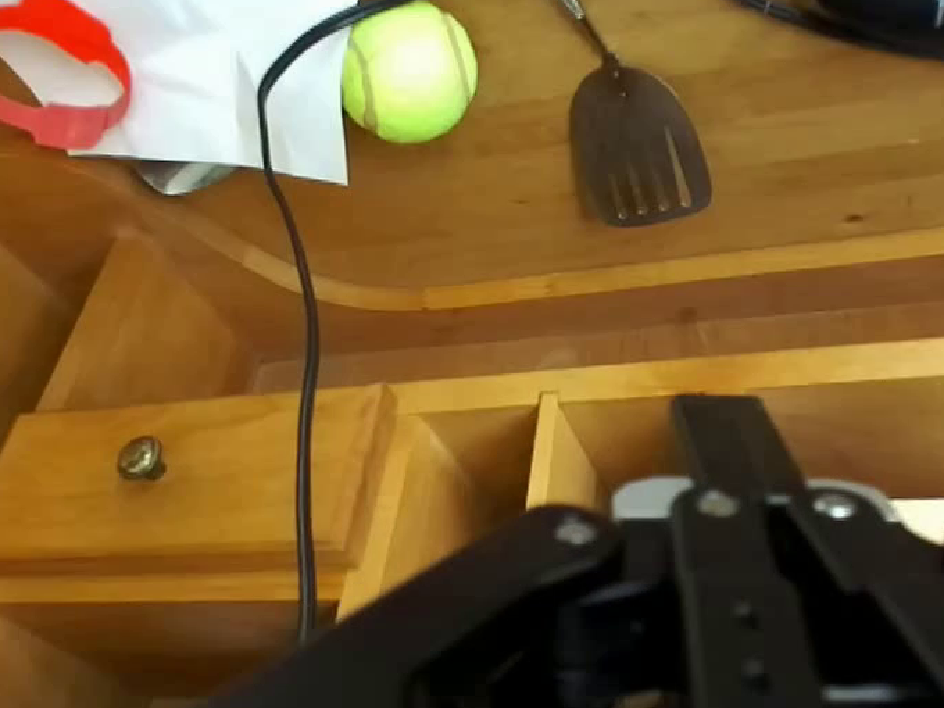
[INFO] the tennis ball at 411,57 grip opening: 6 centimeters
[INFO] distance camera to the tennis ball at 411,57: 44 centimeters
